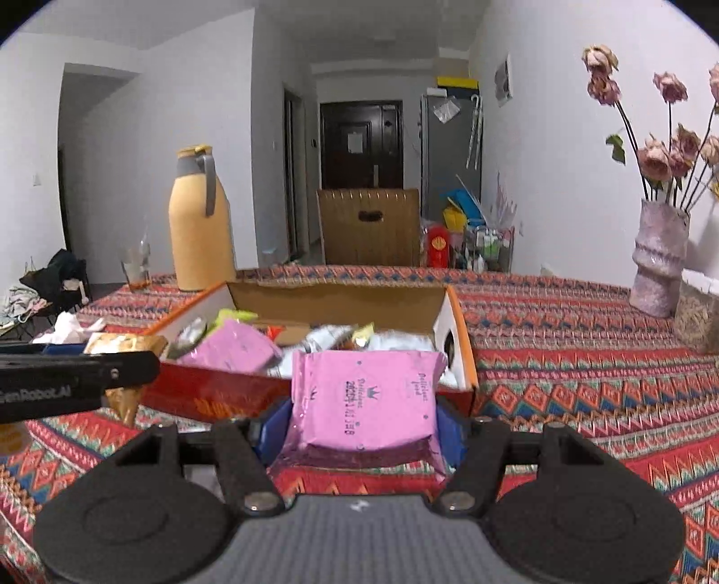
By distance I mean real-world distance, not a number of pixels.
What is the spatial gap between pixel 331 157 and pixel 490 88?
290.3 centimetres

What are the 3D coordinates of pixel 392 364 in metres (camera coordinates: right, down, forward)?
(0.014, 0.018, 0.148)

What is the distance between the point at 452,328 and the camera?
352 mm

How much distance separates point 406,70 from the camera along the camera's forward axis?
142.70 inches

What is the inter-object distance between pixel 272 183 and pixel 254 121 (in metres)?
0.728

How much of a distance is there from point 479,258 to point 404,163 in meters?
3.069

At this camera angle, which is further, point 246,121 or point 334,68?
point 334,68

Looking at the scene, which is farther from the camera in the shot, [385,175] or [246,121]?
[385,175]

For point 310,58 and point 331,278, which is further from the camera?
point 310,58

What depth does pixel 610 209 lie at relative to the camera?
0.844 m

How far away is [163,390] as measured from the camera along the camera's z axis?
0.915ft

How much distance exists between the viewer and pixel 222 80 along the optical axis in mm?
2180

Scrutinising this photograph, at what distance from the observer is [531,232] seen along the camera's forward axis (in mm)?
1621

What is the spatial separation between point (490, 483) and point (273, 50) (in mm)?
3790

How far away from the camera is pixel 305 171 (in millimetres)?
3975

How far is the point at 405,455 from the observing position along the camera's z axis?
12.3 centimetres

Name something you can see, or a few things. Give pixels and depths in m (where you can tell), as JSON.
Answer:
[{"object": "pink packet", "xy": [369, 400], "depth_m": 0.134}, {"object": "container", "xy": [699, 315]}]

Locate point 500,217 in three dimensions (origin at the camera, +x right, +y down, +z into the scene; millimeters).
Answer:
(1009, -780, 2193)
